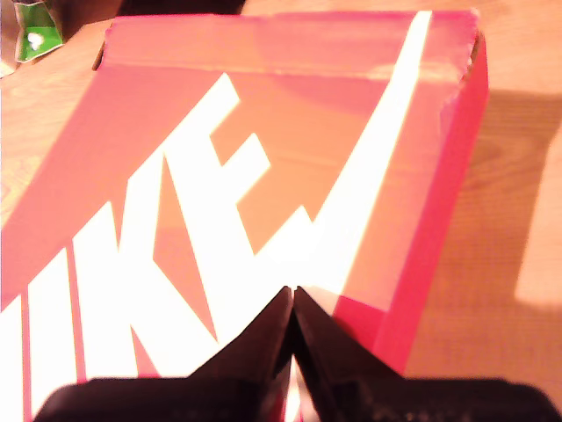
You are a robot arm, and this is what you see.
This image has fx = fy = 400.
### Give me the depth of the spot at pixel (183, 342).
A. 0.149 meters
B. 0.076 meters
A.

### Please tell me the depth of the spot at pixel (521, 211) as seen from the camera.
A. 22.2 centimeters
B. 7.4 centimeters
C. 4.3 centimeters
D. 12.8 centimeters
A.

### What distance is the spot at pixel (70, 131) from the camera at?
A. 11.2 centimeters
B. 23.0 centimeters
B.

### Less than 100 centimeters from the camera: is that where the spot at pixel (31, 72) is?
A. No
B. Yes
B.

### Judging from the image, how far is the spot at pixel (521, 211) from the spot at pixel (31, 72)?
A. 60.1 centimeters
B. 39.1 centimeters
A.

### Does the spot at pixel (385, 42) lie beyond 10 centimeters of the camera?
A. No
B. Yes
B.

